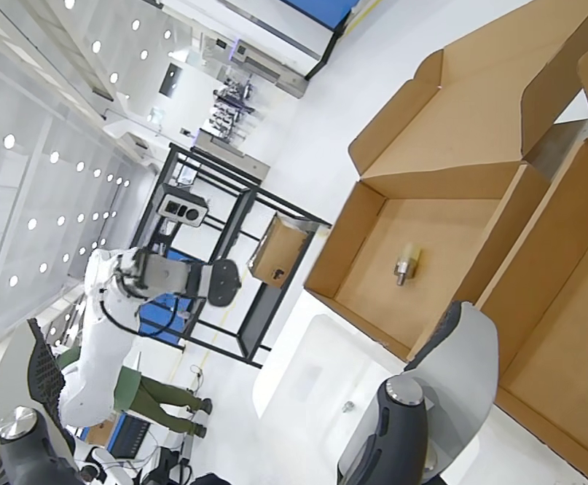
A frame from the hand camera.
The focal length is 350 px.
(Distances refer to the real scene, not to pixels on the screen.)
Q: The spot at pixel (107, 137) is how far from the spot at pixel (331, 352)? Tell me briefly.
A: 20.6 ft
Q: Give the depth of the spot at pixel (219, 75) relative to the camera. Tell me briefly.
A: 17.5 ft or so.
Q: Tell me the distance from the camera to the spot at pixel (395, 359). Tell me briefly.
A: 1.5 ft or so.
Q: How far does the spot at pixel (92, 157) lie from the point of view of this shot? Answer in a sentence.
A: It's 18.1 ft away.
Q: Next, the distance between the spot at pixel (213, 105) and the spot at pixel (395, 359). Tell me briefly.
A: About 18.6 ft apart.
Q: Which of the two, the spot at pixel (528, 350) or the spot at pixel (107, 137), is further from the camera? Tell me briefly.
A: The spot at pixel (107, 137), by depth.
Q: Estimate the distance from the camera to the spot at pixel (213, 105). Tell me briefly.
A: About 17.9 ft from the camera.
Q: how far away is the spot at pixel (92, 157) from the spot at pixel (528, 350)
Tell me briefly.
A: Roughly 21.4 ft.
